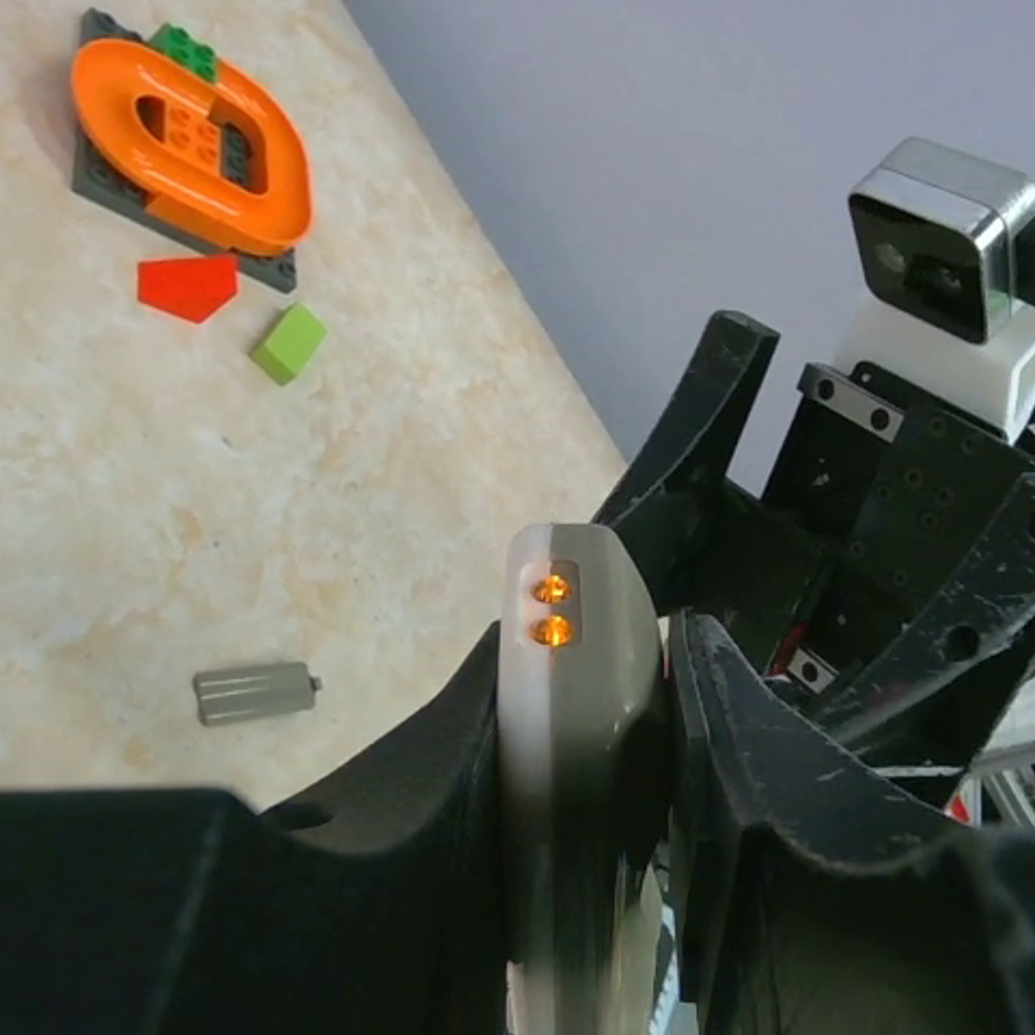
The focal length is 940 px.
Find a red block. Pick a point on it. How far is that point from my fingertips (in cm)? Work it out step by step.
Where the fingertips would meet: at (608, 639), depth ≈ 14.9 cm
Red block: at (184, 285), depth ≈ 47.5 cm
Forward = object depth - fingertip depth = 47.5 - 14.9 = 32.6 cm
Right of the fingertips ≈ -21.7 cm
Down from the fingertips ≈ -13.8 cm
Distance = √(forward² + right² + down²) = √(32.6² + (-21.7)² + (-13.8)²) = 41.5 cm
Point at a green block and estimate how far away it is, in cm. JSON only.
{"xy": [292, 343], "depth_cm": 52.7}
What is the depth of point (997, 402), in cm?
24.2
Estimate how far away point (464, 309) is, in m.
0.719
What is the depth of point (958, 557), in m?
0.240
